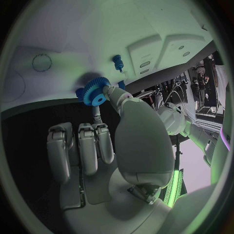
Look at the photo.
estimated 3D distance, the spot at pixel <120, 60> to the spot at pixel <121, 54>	9 millimetres
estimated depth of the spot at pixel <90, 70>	93 millimetres
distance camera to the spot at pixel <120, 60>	87 millimetres
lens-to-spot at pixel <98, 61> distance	83 millimetres
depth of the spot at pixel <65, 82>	88 millimetres
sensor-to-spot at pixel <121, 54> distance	85 millimetres
